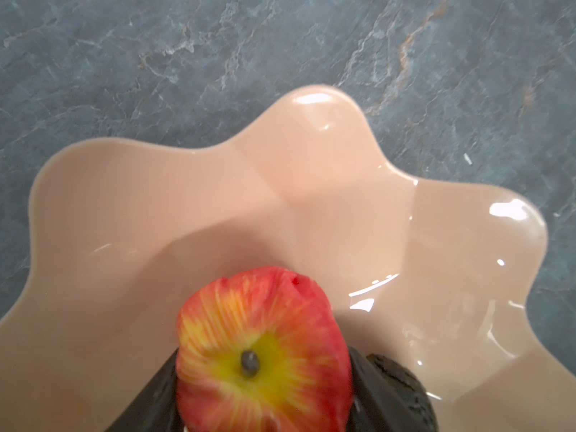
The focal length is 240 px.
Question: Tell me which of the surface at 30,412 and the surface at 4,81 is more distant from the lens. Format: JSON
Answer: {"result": "surface at 4,81"}

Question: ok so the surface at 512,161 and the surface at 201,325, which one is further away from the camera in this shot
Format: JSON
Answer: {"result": "surface at 512,161"}

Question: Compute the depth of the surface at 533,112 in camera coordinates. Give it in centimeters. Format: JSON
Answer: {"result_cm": 21.9}

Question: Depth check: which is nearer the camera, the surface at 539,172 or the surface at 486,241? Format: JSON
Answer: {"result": "surface at 486,241"}

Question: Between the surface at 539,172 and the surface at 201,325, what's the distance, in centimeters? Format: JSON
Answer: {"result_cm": 27.1}

